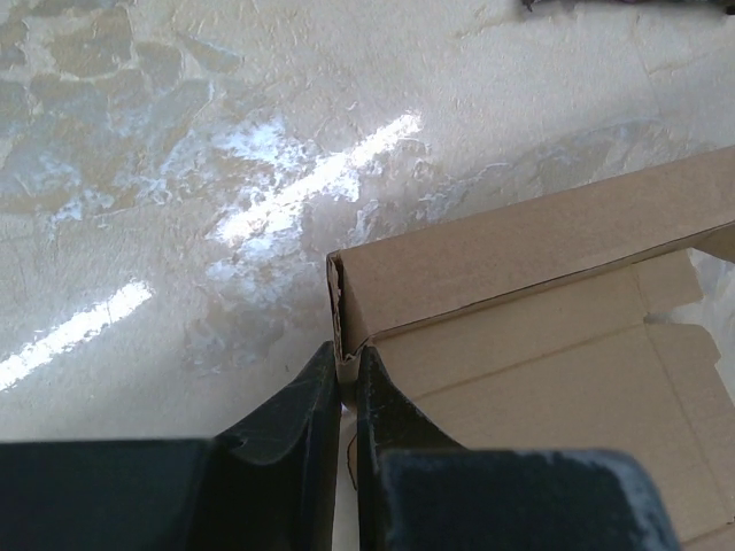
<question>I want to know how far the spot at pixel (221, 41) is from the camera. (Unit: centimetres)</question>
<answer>About 16.6 cm.</answer>
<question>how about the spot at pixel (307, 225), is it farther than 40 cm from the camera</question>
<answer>No</answer>
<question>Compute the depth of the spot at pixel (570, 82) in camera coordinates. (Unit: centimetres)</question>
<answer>Depth: 19.8 cm.</answer>
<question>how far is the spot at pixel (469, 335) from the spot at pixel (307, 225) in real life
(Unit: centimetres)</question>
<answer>7.5 cm</answer>
